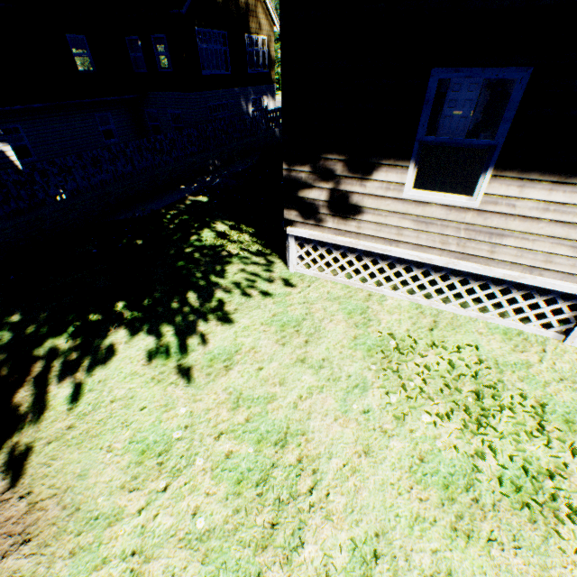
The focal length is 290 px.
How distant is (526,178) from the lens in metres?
3.72

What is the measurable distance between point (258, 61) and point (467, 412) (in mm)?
28247

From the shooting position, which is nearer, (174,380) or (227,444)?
(227,444)

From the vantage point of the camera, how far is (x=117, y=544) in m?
2.76

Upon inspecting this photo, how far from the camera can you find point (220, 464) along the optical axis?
3301mm

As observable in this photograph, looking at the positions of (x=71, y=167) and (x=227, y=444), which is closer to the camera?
(x=227, y=444)

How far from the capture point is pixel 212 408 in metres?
3.84

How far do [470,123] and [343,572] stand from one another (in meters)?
14.2

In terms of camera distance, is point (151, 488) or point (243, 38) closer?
point (151, 488)

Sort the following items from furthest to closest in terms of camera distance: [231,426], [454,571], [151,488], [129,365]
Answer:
[129,365] > [231,426] > [151,488] > [454,571]

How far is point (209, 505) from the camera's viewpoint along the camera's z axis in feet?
9.83

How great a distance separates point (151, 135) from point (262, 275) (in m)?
18.6

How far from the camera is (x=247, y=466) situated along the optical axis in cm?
328

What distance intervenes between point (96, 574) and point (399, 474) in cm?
307

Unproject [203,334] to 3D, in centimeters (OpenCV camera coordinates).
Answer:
(-145, 79, 491)

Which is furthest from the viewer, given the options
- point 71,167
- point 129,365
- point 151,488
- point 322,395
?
point 71,167

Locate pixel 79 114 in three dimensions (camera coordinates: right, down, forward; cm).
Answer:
(-1168, -976, 1614)

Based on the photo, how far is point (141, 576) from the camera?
2580mm

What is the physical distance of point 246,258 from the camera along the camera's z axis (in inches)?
271

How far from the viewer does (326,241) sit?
5418 mm

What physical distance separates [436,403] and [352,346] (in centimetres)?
138

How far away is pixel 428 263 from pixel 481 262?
77cm

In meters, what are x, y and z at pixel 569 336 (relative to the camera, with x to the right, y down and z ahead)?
(4.44, 0.76, 4.56)
